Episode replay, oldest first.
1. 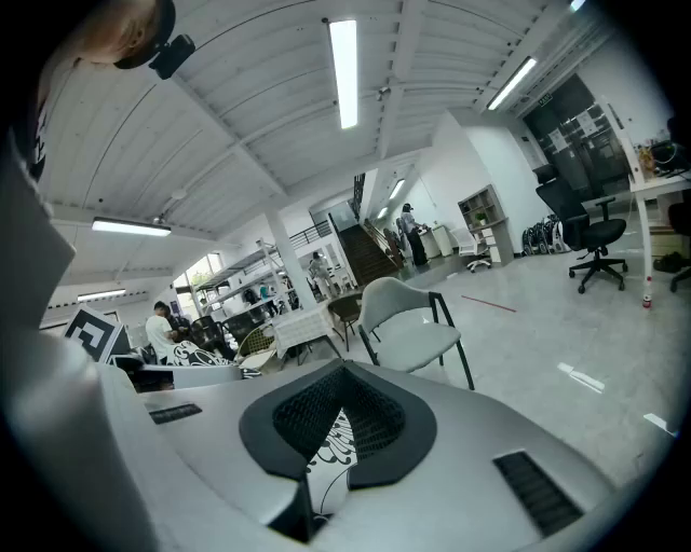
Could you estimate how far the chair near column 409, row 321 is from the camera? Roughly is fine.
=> 205 centimetres
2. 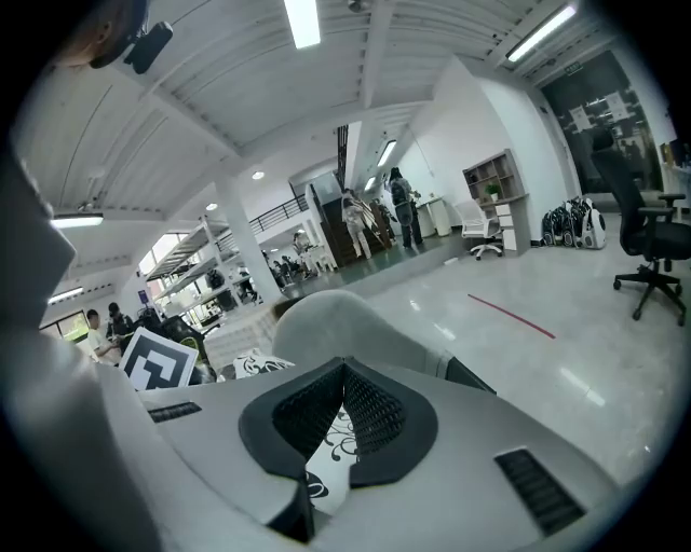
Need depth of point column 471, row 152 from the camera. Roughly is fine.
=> 176 centimetres
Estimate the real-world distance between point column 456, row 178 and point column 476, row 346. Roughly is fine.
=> 292 centimetres
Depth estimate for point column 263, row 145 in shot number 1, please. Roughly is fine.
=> 172 centimetres
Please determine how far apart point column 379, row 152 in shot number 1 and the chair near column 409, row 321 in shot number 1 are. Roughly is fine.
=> 310 centimetres
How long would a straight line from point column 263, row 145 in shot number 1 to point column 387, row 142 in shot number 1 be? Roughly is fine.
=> 208 centimetres
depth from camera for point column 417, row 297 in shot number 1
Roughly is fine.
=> 101 centimetres
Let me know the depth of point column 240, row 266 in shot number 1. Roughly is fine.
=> 287 centimetres
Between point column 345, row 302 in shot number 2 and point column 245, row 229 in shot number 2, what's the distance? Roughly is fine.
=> 244 centimetres
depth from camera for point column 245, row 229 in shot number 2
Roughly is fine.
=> 219 centimetres
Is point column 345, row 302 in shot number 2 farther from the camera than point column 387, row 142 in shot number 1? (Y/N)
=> N
